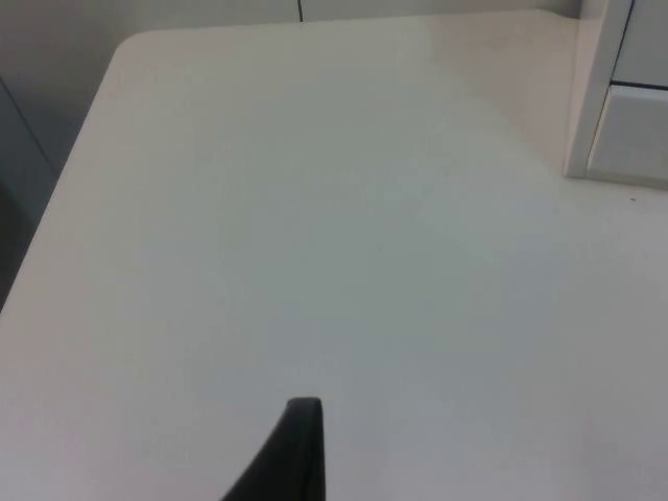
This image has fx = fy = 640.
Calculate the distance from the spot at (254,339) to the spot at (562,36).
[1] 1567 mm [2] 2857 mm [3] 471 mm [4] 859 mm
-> 3
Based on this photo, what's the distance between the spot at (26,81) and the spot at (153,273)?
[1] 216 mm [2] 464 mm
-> 2
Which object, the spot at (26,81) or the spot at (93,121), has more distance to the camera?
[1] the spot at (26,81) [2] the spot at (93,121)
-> 1
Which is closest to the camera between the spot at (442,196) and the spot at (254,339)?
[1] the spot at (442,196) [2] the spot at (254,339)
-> 2
